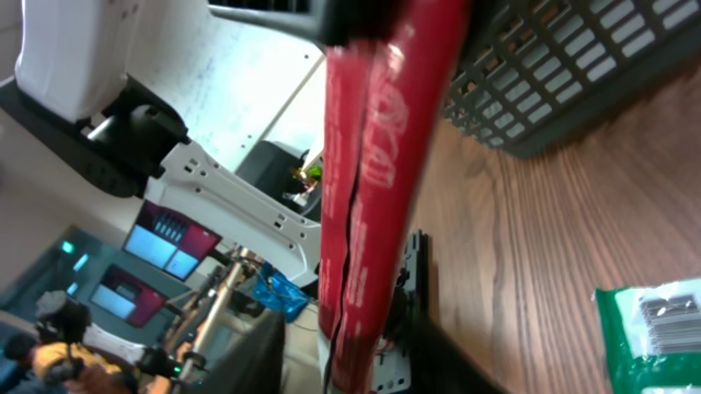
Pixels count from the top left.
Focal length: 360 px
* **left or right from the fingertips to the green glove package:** Right
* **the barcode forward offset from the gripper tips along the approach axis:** 0.112 metres
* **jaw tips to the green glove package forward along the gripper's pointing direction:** 0.120 metres
